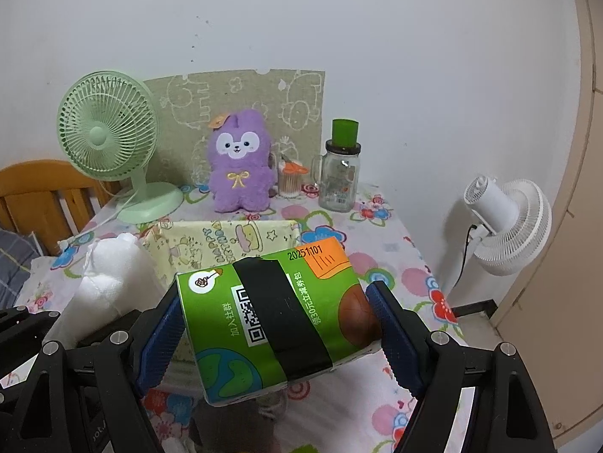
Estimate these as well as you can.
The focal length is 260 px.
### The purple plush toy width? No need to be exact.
In reality, the purple plush toy is 12 cm wide.

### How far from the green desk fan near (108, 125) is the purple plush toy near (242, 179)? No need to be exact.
In the real scene, the purple plush toy near (242, 179) and the green desk fan near (108, 125) are separated by 28 cm, point to point.

